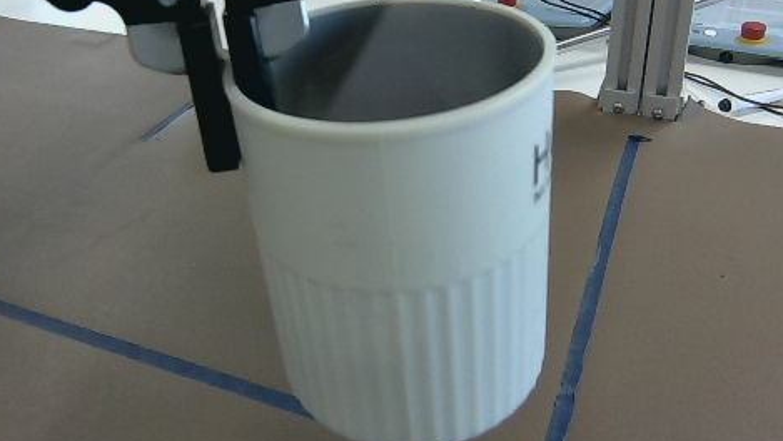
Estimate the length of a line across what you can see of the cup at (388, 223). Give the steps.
Actual size ~ 8.4 cm
Endpoints: (254, 223), (548, 223)
Size in the image = 548 - 254 = 294 px
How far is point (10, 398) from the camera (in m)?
0.423
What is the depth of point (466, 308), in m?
0.213
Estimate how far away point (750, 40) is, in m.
0.978
